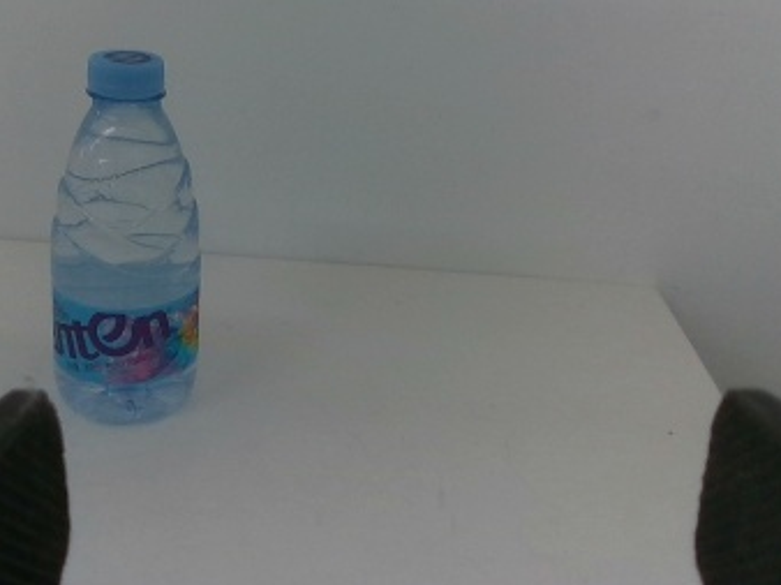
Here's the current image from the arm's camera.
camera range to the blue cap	43 centimetres
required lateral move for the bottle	left
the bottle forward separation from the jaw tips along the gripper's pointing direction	31 centimetres
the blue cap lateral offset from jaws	left: 9 centimetres
